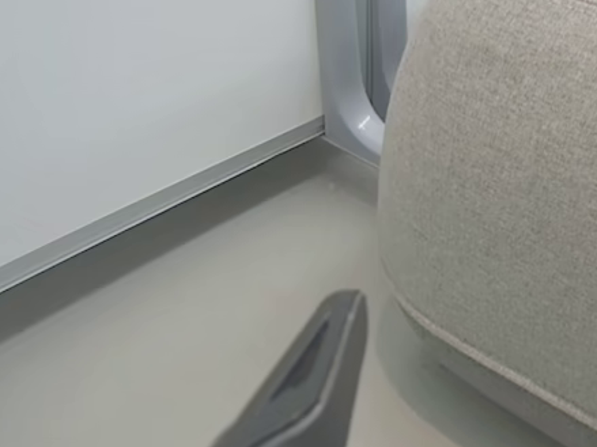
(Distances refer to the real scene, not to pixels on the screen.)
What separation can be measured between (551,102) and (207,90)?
0.347 metres

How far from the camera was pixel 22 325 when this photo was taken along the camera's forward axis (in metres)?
0.585

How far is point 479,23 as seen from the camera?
1.033 feet

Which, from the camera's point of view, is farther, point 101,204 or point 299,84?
point 299,84

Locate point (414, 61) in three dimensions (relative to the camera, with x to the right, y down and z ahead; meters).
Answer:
(0.062, -0.086, 0.358)

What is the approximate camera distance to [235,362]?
0.538 metres

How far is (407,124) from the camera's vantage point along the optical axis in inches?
14.33

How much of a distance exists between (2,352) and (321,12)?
37.5 centimetres

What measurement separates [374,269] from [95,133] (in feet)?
0.801

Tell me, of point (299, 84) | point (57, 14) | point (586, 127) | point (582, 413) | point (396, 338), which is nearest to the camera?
point (586, 127)

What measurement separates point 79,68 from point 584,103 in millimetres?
352

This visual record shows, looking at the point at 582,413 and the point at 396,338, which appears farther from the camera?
the point at 396,338

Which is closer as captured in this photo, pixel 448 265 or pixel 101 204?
pixel 448 265

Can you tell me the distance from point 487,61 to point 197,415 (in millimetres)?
329

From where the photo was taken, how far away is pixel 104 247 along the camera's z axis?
0.655 meters

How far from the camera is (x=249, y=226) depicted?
0.665 m

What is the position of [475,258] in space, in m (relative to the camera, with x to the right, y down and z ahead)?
(0.093, 0.018, 0.346)

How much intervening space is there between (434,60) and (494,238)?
9.5cm

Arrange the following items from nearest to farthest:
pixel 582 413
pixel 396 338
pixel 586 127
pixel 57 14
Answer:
pixel 586 127
pixel 582 413
pixel 57 14
pixel 396 338

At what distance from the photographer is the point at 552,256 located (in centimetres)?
30.5

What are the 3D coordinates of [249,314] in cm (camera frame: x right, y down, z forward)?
(-3.7, 7.5, 57.6)

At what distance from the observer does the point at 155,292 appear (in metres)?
0.604

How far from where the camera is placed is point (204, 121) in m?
0.593
